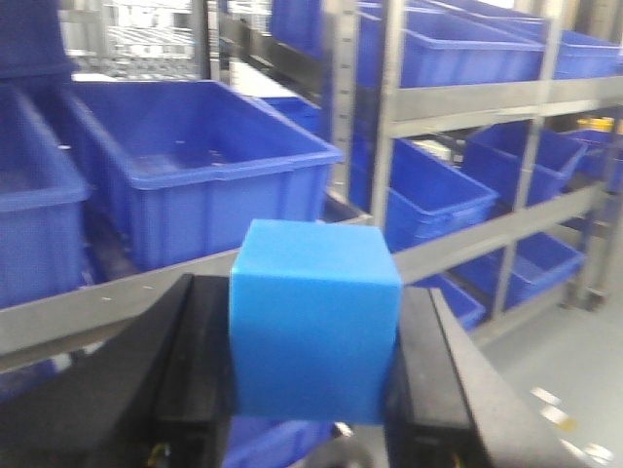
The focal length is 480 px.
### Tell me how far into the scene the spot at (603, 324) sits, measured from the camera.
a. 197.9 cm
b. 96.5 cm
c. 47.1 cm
a

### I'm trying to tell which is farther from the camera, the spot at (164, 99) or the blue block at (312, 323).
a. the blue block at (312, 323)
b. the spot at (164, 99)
b

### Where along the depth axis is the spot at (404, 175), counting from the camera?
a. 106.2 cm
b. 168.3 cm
b

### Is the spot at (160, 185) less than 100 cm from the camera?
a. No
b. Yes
b

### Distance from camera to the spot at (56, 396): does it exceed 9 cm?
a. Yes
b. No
b

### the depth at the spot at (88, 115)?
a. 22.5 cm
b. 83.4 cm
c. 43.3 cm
b

